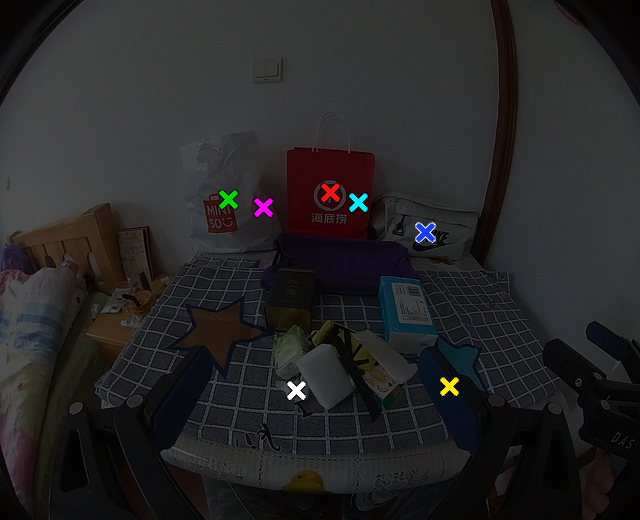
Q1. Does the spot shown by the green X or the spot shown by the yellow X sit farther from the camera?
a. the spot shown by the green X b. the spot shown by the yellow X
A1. a. the spot shown by the green X

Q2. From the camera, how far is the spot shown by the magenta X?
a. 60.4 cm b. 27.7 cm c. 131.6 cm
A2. a. 60.4 cm

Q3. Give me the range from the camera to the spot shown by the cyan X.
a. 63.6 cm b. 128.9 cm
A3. a. 63.6 cm

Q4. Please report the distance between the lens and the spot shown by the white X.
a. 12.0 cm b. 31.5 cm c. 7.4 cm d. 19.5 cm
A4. b. 31.5 cm

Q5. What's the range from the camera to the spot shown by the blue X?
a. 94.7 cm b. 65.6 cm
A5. b. 65.6 cm

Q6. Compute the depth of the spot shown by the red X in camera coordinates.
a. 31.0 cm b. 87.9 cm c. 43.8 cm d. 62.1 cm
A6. d. 62.1 cm

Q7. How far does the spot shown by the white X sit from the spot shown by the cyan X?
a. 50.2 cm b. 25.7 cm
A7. a. 50.2 cm

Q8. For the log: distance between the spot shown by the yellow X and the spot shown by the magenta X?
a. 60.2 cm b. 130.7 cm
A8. a. 60.2 cm

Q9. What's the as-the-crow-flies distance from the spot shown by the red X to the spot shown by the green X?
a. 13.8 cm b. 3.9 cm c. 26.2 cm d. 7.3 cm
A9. c. 26.2 cm

